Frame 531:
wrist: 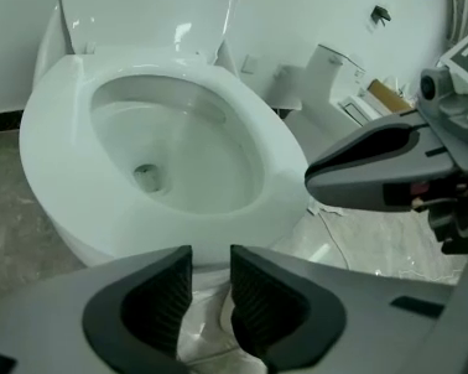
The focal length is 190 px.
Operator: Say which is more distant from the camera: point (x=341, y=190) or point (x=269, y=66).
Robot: point (x=269, y=66)
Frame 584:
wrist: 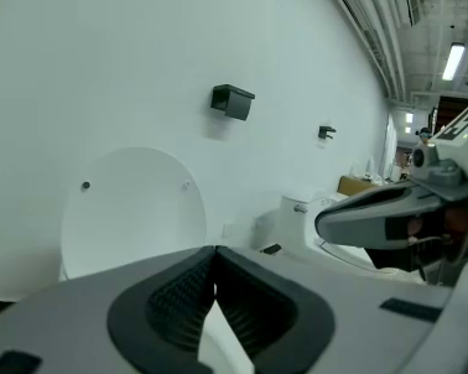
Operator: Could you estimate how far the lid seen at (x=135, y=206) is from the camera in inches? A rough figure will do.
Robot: 17 inches
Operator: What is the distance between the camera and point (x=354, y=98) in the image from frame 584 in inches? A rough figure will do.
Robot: 78 inches
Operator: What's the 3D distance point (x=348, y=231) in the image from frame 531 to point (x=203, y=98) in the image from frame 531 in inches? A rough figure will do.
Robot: 37 inches
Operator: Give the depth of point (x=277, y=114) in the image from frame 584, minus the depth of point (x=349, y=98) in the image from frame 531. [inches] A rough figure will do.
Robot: 13 inches
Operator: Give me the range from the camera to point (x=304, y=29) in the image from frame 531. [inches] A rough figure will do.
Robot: 31 inches
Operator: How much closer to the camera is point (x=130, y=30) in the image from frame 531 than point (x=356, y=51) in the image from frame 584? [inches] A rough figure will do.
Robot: 60 inches
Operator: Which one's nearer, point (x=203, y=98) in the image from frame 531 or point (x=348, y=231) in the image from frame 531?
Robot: point (x=203, y=98) in the image from frame 531
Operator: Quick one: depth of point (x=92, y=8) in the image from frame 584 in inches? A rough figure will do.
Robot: 14 inches
